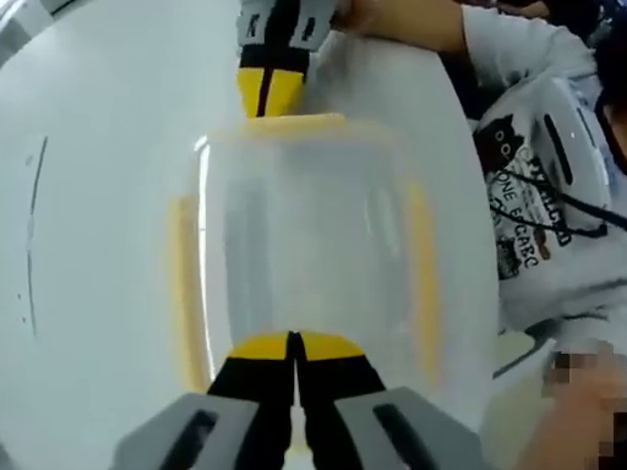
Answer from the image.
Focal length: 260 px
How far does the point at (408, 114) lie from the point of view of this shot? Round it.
24 cm
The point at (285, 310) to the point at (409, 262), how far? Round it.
11 cm
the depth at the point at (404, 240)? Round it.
22 cm
